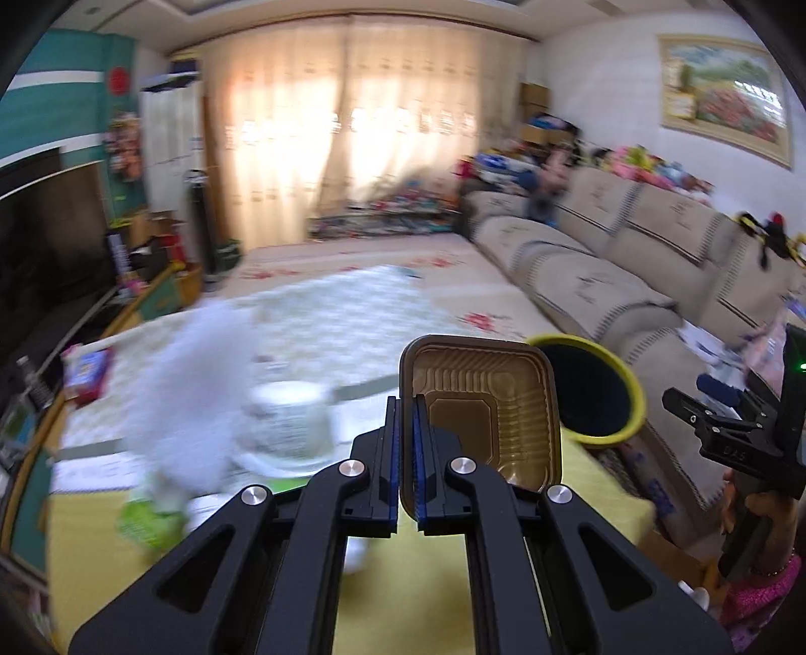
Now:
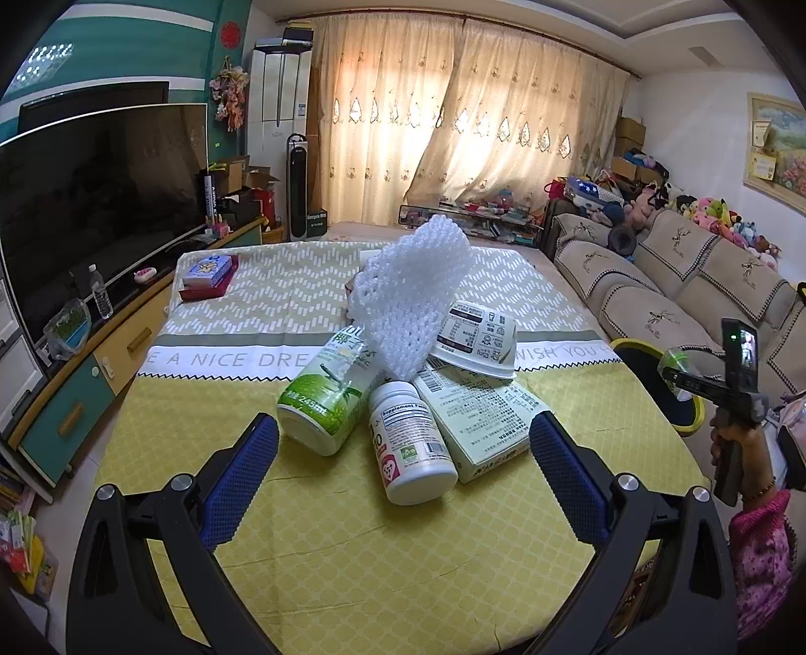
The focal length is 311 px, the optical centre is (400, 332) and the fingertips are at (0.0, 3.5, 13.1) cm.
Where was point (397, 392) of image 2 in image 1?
[201, 510]
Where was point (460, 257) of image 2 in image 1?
[241, 347]
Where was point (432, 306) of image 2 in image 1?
[223, 406]
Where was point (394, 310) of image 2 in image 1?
[181, 424]
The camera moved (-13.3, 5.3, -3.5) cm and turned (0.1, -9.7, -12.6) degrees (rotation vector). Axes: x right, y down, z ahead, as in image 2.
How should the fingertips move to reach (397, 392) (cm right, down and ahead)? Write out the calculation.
In image 1: (201, 510)
Lens distortion: too large to triangulate
Depth by eye ≈ 22.0 cm
Right of the camera = (x - centre x) × depth / focal length = (397 - 400) × 22.0 / 311 = -0.2 cm
Down from the camera = (y - centre y) × depth / focal length = (392 - 332) × 22.0 / 311 = 4.2 cm
From the fingertips = (right, down, depth) - fingertips = (-0.2, 4.2, 22.0) - (0.0, 3.5, 13.1) = (-0.2, 0.7, 8.9) cm
Is that point where the fingertips would close? no
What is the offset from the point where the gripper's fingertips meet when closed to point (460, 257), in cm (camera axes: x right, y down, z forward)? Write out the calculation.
In image 1: (241, 347)
Lens distortion: too large to triangulate
Depth by eye ≈ 26.9 cm
Right of the camera ≈ 5.4 cm
Down from the camera ≈ -6.7 cm
From the fingertips = (right, down, depth) - fingertips = (5.4, -6.7, 26.9) - (0.0, 3.5, 13.1) = (5.4, -10.2, 13.8) cm
Is that point where the fingertips would close? no
